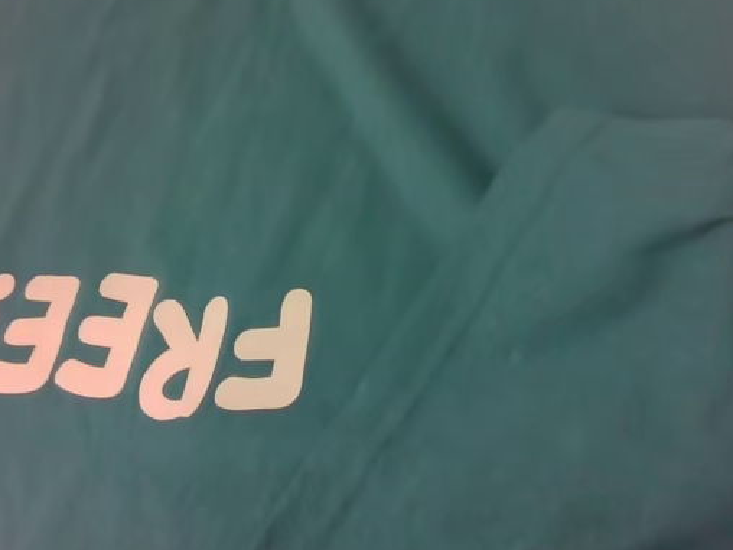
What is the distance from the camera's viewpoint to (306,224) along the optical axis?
1.129ft

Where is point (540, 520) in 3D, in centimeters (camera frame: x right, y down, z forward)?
(5.0, 7.1, 25.7)

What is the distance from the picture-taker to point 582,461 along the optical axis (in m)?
0.259

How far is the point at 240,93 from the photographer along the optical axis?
1.298 ft

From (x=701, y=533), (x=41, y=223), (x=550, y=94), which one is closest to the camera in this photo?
(x=701, y=533)

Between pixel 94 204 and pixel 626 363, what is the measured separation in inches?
9.88

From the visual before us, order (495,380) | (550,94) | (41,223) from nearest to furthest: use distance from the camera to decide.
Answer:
(495,380), (550,94), (41,223)

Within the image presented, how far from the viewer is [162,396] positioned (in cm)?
33.4

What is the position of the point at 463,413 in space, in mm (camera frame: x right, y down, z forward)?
(31, 44, 280)

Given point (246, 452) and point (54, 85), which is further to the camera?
point (54, 85)

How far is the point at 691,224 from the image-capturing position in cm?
25.6

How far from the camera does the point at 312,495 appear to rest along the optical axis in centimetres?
28.9

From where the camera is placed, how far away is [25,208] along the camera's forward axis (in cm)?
41.8

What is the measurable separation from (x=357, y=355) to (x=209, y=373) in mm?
61

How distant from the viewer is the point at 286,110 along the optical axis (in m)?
0.378

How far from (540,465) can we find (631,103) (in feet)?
0.435

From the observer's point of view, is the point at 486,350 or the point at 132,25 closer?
the point at 486,350

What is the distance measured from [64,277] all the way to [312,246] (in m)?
0.123

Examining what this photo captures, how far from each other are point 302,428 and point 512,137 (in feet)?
0.424

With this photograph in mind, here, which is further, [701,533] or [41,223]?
[41,223]

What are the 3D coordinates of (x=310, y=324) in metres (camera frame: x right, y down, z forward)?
(-0.020, 0.018, 0.322)

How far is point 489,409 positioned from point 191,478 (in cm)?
11.1

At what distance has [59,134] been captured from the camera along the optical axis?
0.434 meters
